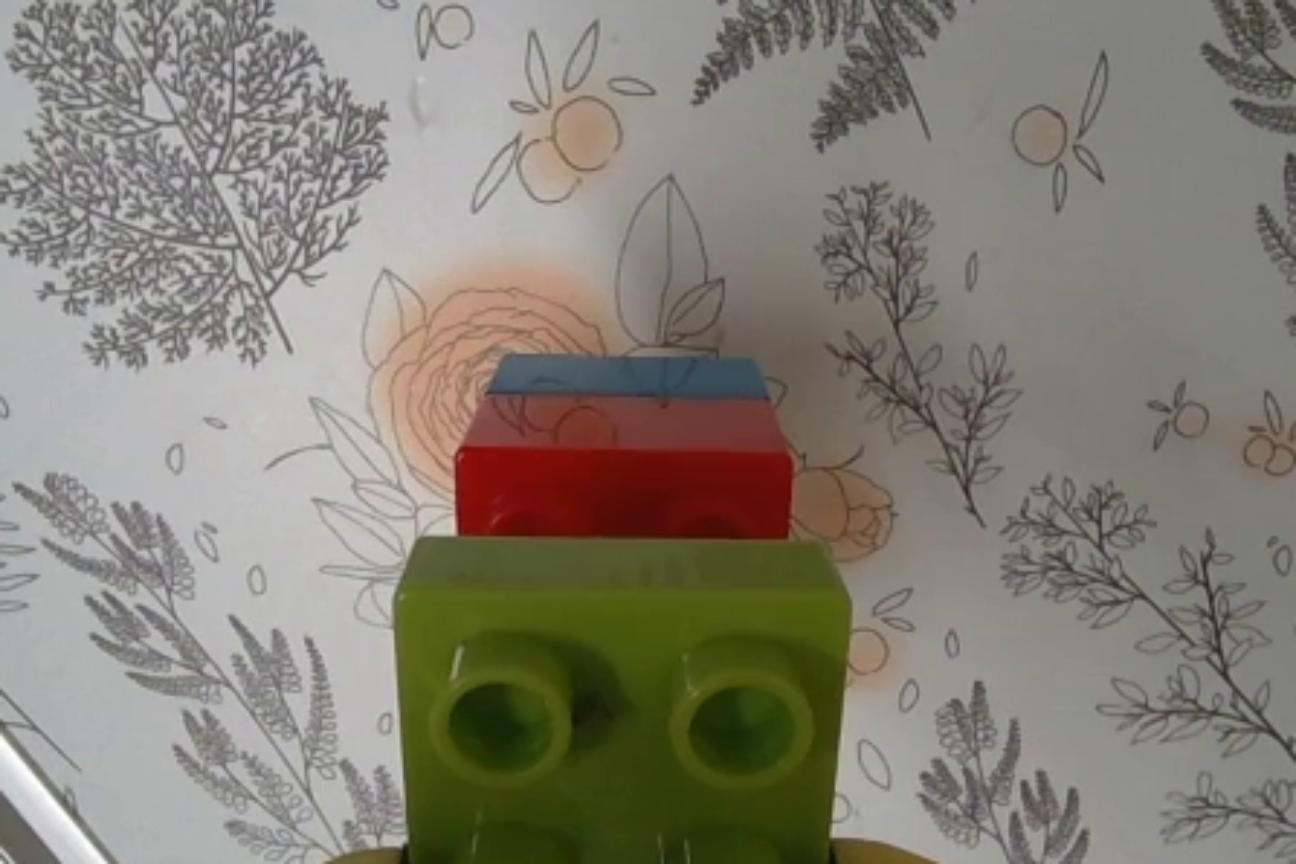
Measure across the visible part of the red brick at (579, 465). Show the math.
Actual size ≈ 3.1 cm
Edges: (456, 464), (789, 468)
Size in the image = √((789 − 456)² + (468 − 464)²) = 333 px
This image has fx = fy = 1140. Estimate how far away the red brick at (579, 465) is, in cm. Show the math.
Depth = focal length × actual size / size in the image = 1140 × 3.1 / 333 = 10.6 cm
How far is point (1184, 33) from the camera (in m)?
0.160
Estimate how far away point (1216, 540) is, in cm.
18.6
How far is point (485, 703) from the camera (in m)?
0.081
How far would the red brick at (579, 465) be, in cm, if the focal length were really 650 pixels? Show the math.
Depth = focal length × actual size / size in the image = 650 × 3.1 / 333 = 6.1 cm
